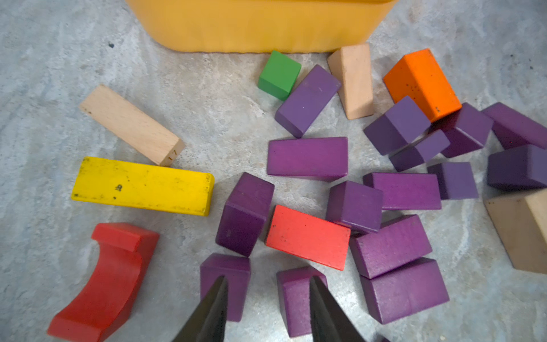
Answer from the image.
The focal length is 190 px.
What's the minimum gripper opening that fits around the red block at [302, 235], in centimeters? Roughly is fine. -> Close to 3 centimeters.
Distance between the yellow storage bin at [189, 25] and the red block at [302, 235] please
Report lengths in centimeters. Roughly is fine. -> About 17 centimeters apart.
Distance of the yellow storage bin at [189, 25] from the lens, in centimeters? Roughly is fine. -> The yellow storage bin at [189, 25] sits about 14 centimeters away.
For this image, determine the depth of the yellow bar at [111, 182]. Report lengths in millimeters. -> 133 millimeters or so.
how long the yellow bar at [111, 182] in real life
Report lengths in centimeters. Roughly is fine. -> Around 9 centimeters long.
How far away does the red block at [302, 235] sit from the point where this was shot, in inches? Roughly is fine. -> That's 6 inches.
